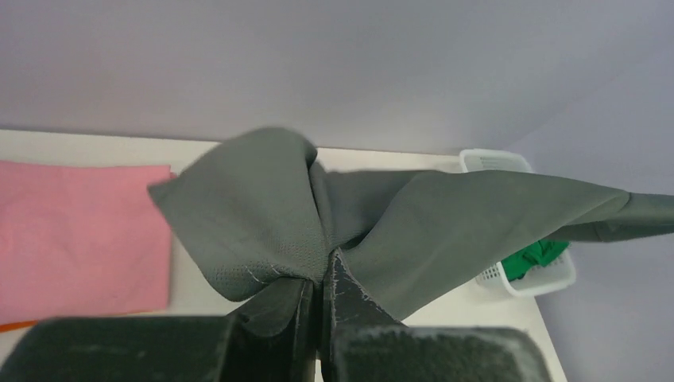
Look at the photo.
> Which sits closer to the camera, the spot at pixel (556, 254) or the spot at pixel (332, 33), in this frame?
That would be the spot at pixel (332, 33).
> the depth at the spot at pixel (379, 158) in metres?
The camera is 0.826m from the spot at pixel (379, 158).
> What's the as-the-crow-flies distance from the spot at pixel (210, 92) to the spot at pixel (379, 158) in metres?
I'd say 0.421m.
> Who's closer to the camera, the spot at pixel (210, 92) or the spot at pixel (551, 274)?
The nearer one is the spot at pixel (210, 92).
> the depth at the spot at pixel (273, 106) in metres?
Estimated at 0.604m.
> In this image, is the spot at pixel (268, 103) over 0.2m away from the camera? True or false?
True
> How far does the spot at pixel (268, 103) sit from the spot at pixel (273, 106) in metres?
0.013m or so.
> If you stretched a string from the spot at pixel (556, 254) straight to the spot at pixel (551, 274), how long would it be in metres?
My estimate is 0.052m.
